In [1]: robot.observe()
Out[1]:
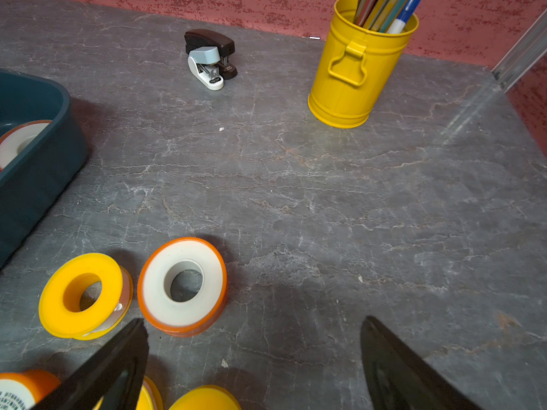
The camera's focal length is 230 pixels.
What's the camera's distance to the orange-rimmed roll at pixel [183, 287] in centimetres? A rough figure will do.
In this image, the depth of the orange-rimmed roll at pixel [183, 287] is roughly 20 centimetres.
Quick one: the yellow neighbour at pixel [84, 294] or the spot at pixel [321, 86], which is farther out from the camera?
Given the spot at pixel [321, 86] and the yellow neighbour at pixel [84, 294], the farther one from the lens is the spot at pixel [321, 86].
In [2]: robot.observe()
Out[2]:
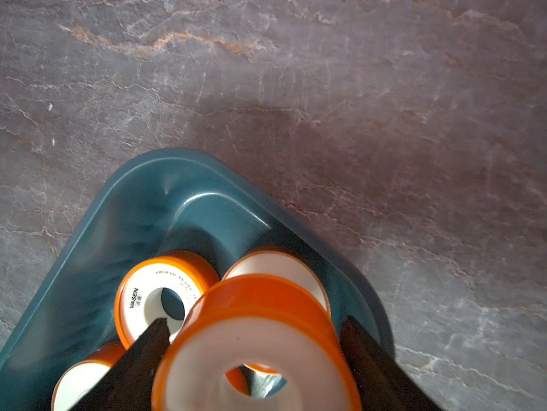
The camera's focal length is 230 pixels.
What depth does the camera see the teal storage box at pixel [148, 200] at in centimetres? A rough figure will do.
The estimated depth of the teal storage box at pixel [148, 200] from the camera is 14 centimetres.
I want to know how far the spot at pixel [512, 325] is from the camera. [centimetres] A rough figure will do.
The distance from the camera to the spot at pixel [512, 325] is 16 centimetres.
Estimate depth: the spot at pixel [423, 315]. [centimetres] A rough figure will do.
The camera's distance to the spot at pixel [423, 315] comes out to 17 centimetres.
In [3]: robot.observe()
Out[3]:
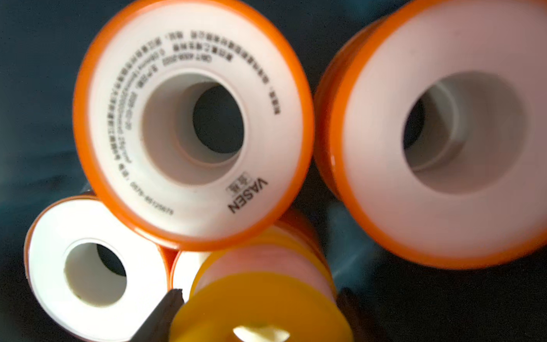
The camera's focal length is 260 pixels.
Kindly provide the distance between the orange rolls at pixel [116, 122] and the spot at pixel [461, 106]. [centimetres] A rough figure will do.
The 3D distance between the orange rolls at pixel [116, 122] and the spot at pixel [461, 106] comes to 11 centimetres.
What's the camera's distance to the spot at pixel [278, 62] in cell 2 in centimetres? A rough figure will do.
The camera's distance to the spot at pixel [278, 62] in cell 2 comes out to 17 centimetres.
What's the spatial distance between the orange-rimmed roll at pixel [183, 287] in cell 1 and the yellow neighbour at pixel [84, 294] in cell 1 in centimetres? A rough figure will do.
The 3D distance between the orange-rimmed roll at pixel [183, 287] in cell 1 and the yellow neighbour at pixel [84, 294] in cell 1 comes to 8 centimetres.
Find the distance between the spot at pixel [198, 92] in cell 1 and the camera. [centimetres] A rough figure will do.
Measured from the camera, the spot at pixel [198, 92] in cell 1 is 34 centimetres away.
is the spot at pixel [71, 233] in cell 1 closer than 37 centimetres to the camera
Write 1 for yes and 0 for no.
1
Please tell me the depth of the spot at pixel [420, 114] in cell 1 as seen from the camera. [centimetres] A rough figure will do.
The depth of the spot at pixel [420, 114] in cell 1 is 38 centimetres.
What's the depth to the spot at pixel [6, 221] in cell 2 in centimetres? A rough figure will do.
The spot at pixel [6, 221] in cell 2 appears at a camera distance of 19 centimetres.
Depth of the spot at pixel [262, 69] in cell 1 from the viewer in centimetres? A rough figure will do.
The camera sees the spot at pixel [262, 69] in cell 1 at a depth of 39 centimetres.
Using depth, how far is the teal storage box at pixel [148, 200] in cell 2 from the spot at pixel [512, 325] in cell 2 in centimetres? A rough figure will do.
The spot at pixel [512, 325] in cell 2 lies at a distance from the teal storage box at pixel [148, 200] in cell 2 of about 24 centimetres.
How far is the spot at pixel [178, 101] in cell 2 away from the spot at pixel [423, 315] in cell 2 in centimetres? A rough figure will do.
Going straight from the spot at pixel [178, 101] in cell 2 to the spot at pixel [423, 315] in cell 2 covers 23 centimetres.
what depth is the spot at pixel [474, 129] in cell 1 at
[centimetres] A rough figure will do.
The distance from the camera to the spot at pixel [474, 129] in cell 1 is 37 centimetres.
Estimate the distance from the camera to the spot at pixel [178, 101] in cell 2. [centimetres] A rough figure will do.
The camera is separated from the spot at pixel [178, 101] in cell 2 by 18 centimetres.
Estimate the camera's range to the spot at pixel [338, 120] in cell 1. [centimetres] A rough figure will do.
The spot at pixel [338, 120] in cell 1 lies at roughly 33 centimetres from the camera.
